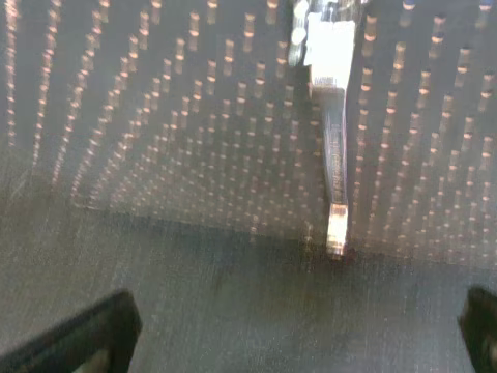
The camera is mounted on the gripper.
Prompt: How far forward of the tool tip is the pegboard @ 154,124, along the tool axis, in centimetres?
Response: 13.5 centimeters

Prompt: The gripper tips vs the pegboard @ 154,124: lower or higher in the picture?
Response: lower

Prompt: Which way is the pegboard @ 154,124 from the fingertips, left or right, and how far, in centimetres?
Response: left 9.7 centimeters

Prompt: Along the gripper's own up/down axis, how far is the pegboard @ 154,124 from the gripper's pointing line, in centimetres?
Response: up 1.4 centimeters

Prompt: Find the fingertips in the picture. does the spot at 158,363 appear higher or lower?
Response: lower

